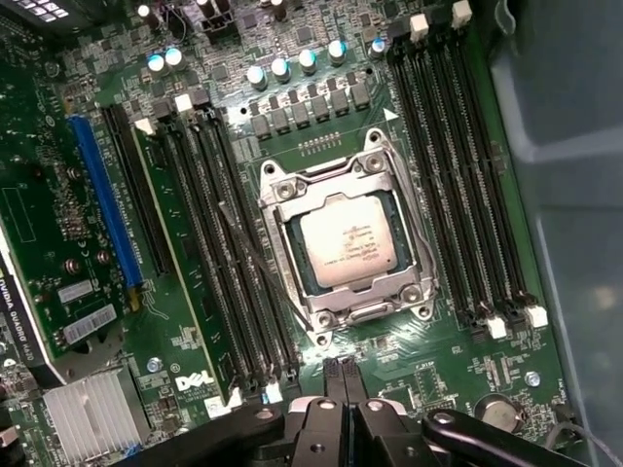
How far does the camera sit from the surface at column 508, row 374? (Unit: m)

About 0.206 m.

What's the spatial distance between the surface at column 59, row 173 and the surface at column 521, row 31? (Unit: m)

About 0.211 m.

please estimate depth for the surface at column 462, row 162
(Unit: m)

About 0.191 m.

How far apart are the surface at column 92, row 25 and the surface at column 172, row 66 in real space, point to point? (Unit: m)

About 0.049 m.

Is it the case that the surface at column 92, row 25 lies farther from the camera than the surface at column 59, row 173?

Yes.

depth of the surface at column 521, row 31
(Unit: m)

About 0.166 m.

